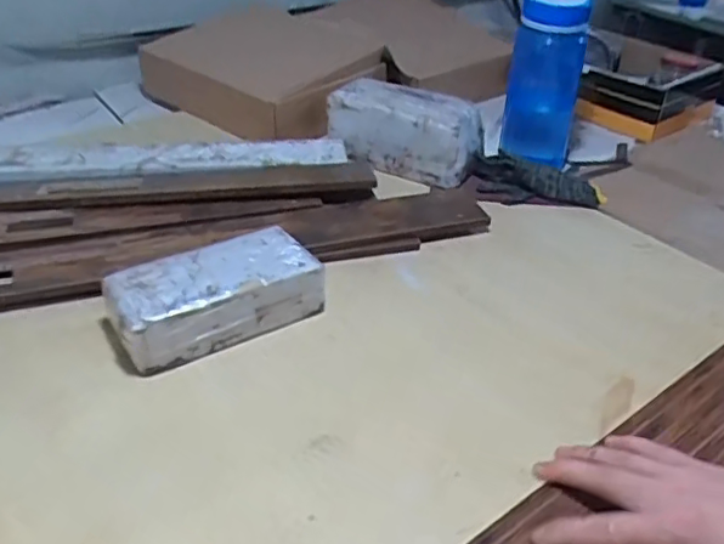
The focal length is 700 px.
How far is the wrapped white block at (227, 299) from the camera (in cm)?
72.7
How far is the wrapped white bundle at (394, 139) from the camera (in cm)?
103.2
